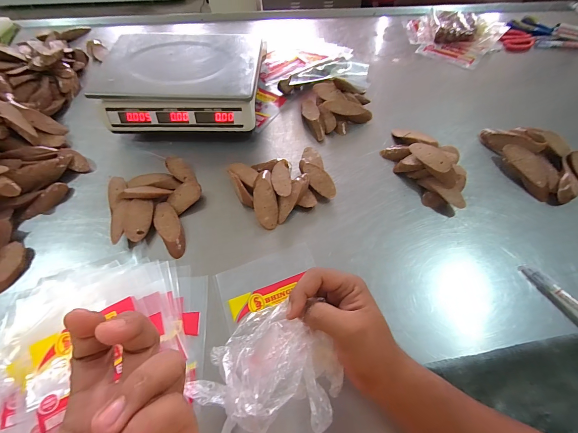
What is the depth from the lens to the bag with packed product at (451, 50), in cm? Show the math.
Opposite edges: (406, 25), (507, 31)
True span across the line of sight ≈ 27.9 cm
Span in pixels = √((507 − 406)² + (31 − 25)²) = 101 px
Focal length ≈ 290 px
Distance = focal length × true span ÷ span in pixels = 290 × 27.9 ÷ 101 = 80.1 cm
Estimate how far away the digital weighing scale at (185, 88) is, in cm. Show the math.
Opposite edges: (84, 86), (257, 86)
True span across the line of sight ≈ 40.1 cm
Span in pixels = 257 − 84 = 173 px
Distance = focal length × true span ÷ span in pixels = 290 × 40.1 ÷ 173 = 67.2 cm
